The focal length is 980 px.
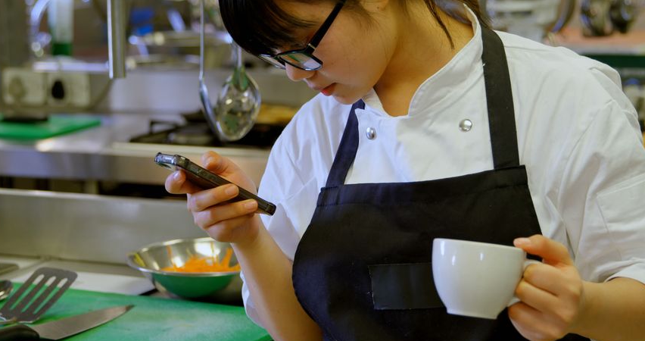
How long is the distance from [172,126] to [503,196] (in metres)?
1.69

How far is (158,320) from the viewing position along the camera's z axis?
1.50m

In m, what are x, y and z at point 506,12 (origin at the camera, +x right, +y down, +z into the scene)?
(0.53, -0.46, 2.84)

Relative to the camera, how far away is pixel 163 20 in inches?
192

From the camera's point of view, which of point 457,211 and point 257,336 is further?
point 257,336

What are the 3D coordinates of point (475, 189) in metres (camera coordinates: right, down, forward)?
(0.18, 0.02, 1.13)

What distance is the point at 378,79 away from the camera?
119cm

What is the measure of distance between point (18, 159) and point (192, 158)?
510 mm

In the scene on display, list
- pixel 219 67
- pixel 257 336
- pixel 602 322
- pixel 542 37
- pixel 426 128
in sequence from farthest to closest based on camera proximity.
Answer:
pixel 219 67 → pixel 542 37 → pixel 257 336 → pixel 426 128 → pixel 602 322

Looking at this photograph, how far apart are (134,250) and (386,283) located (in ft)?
2.76

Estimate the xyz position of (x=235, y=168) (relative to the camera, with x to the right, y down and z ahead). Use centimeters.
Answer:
(-11, 0, 122)

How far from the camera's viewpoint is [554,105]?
3.63ft

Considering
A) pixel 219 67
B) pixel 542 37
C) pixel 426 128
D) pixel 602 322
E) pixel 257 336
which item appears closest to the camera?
pixel 602 322

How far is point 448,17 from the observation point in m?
1.21

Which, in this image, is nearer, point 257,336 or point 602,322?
point 602,322

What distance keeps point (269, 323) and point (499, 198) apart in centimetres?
35

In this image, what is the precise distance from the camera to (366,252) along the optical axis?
46.1 inches

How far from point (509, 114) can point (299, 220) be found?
304 millimetres

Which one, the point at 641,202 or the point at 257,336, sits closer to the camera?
the point at 641,202

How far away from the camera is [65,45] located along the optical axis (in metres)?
3.21

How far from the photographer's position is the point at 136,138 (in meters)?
2.51

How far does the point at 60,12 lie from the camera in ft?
10.4

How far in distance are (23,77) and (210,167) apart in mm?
2038
